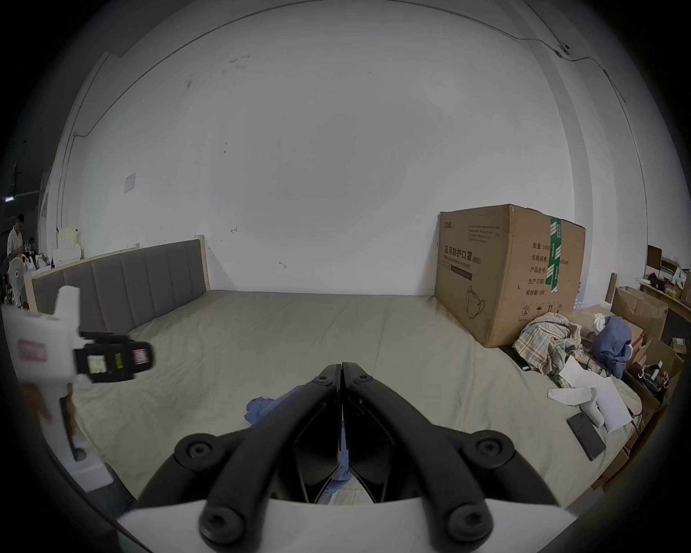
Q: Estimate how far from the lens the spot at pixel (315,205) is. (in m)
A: 1.09 m
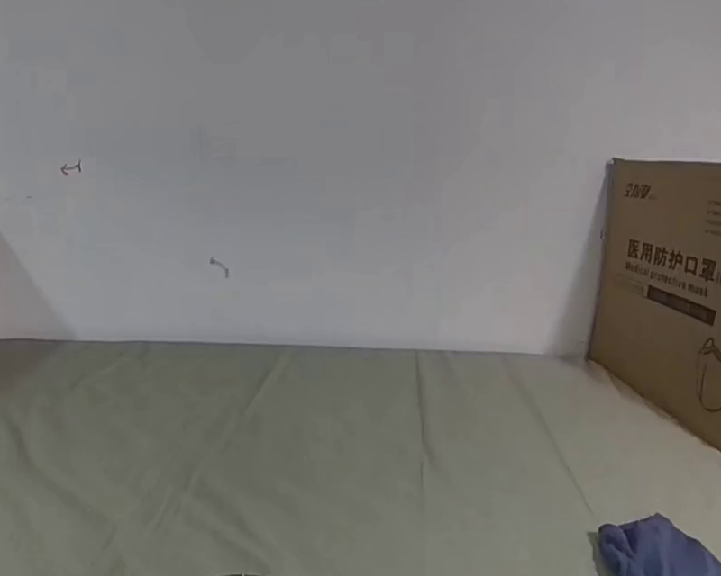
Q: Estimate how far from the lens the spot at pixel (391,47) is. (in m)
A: 1.03 m
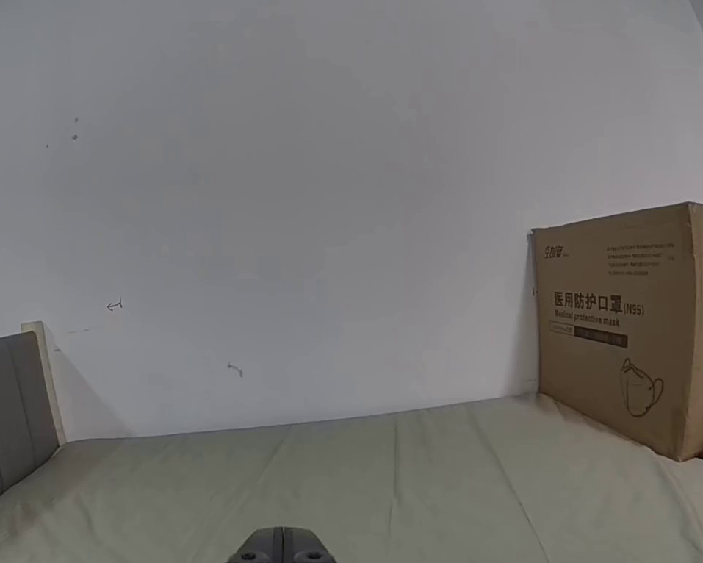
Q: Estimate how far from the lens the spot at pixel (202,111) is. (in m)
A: 1.09 m
